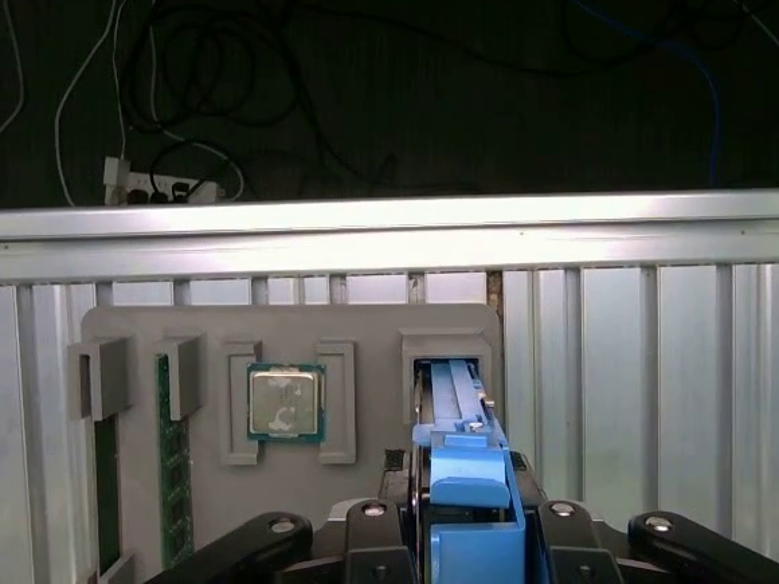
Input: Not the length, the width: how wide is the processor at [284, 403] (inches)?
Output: 1.4 in
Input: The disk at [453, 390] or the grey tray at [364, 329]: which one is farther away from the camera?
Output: The grey tray
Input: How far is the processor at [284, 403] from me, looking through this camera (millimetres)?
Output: 252 mm
